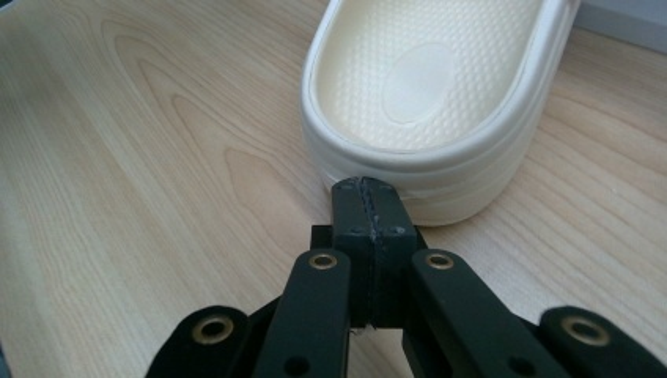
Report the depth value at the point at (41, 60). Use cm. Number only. 24.4
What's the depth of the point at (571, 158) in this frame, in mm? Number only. 139
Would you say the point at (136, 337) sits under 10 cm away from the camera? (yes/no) No
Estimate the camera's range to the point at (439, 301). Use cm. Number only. 6.0
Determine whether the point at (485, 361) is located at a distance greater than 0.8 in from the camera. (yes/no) Yes
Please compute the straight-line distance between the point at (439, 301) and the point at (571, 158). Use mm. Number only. 116
